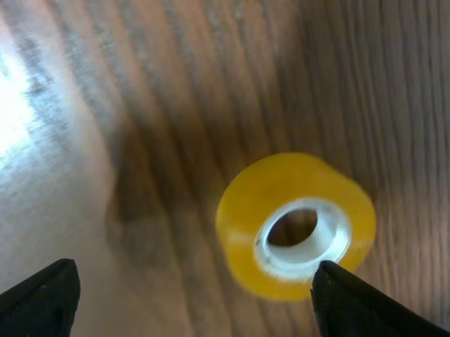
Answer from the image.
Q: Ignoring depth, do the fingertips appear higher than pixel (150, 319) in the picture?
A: Yes
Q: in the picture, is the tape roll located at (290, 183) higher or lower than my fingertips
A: Higher
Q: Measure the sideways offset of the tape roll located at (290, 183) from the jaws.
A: 3 cm right
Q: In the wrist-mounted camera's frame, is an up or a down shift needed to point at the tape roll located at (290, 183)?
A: Up
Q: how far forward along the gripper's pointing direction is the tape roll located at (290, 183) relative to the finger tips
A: Approximately 2 cm
